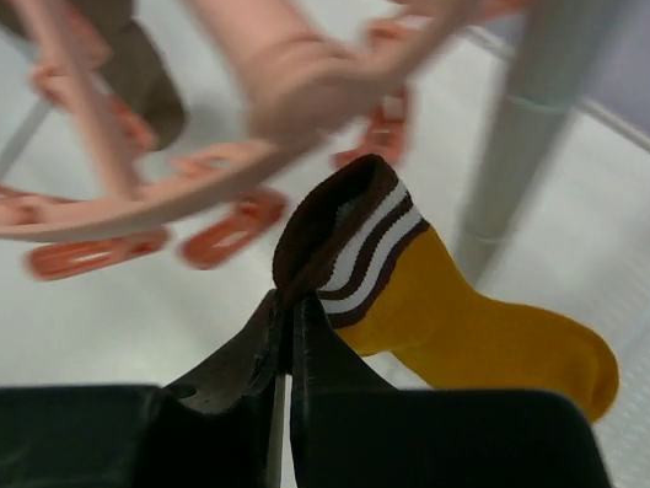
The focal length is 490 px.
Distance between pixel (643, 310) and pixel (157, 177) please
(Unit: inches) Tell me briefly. ~19.2 in
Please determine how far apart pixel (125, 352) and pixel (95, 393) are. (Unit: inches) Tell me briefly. 19.3 in or so.
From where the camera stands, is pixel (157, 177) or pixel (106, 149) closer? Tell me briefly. Should be pixel (106, 149).
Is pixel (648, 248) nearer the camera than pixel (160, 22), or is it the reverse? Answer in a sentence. Pixel (648, 248) is nearer.
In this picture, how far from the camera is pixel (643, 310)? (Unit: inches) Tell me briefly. 16.9 in from the camera.
